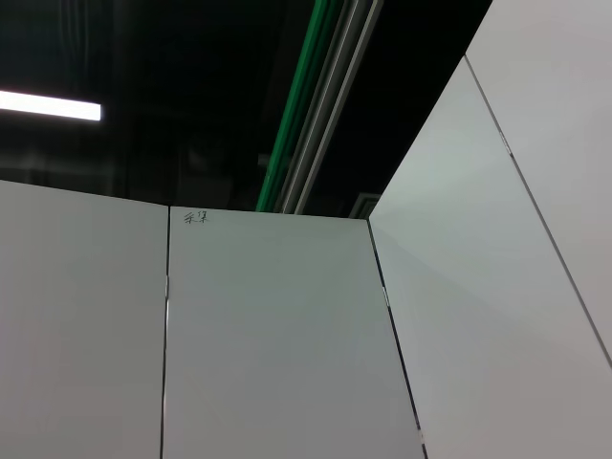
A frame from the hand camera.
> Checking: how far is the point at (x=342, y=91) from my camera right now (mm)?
About 2498 mm.
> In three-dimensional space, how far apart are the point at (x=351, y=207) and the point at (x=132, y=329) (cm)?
About 265.1 cm.
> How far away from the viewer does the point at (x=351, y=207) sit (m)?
About 3.519 m.
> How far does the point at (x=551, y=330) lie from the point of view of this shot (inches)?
About 27.0 in.
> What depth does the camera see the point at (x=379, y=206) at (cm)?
About 118.8 cm.
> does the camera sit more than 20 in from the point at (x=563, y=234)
Yes.
